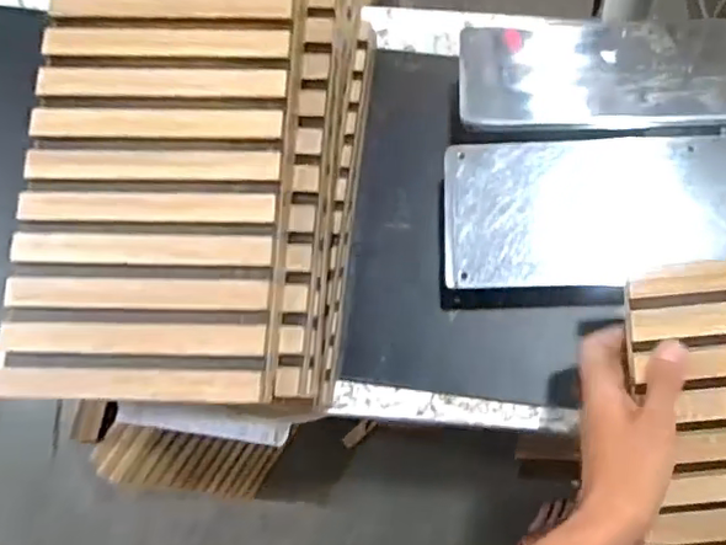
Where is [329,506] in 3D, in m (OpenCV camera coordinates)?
(-0.055, 0.455, 1.424)

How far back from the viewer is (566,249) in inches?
23.16

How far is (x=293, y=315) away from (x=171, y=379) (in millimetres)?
95

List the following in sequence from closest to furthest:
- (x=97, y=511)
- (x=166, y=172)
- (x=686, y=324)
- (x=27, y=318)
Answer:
(x=686, y=324) → (x=27, y=318) → (x=166, y=172) → (x=97, y=511)

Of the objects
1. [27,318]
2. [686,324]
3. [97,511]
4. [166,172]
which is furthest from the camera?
[97,511]

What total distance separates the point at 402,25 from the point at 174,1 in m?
0.225

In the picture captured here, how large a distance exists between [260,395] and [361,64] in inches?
13.26

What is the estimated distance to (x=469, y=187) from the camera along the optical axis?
0.602 meters

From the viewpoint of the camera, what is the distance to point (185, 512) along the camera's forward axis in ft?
5.036

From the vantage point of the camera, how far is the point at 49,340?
54.5 cm

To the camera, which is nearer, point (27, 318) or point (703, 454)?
point (703, 454)

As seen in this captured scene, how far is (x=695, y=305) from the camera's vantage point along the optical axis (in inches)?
18.30

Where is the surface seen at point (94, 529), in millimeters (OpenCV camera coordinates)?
(-518, 517, 1568)

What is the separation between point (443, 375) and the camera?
64.8 centimetres

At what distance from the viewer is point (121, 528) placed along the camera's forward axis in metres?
1.558

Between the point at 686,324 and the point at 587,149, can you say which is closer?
the point at 686,324

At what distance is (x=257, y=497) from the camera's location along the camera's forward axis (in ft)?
4.843

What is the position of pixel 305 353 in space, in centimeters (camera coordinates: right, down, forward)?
(-3.8, 6.1, 55.6)

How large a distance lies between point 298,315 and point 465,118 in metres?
0.208

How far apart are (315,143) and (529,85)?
18.1 centimetres

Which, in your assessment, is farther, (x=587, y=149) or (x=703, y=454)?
(x=587, y=149)

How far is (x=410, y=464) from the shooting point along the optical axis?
4.865 feet
